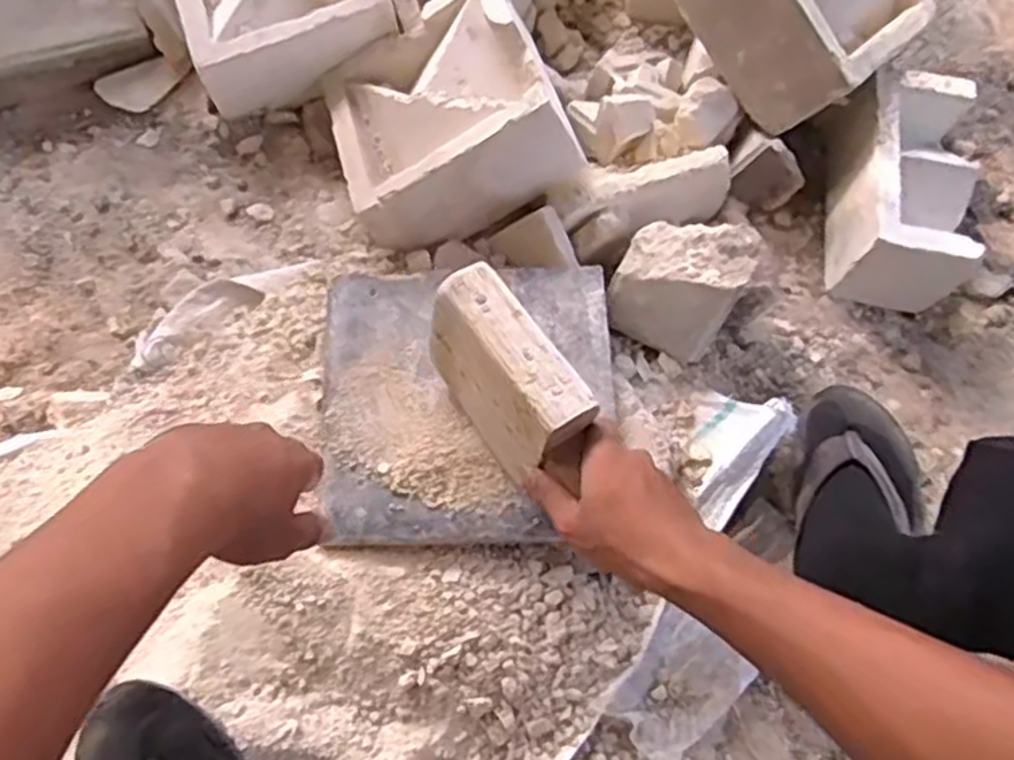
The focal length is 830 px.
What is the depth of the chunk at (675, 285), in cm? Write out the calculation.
Endpoints: (746, 222), (673, 359)
Actual span ≈ 14.3 cm
Span in pixels = √((746 - 673)² + (359 - 222)²) = 155 px
Distance from the camera = focal length · actual span / span in pixels = 830 · 14.3 / 155 = 76.6 cm
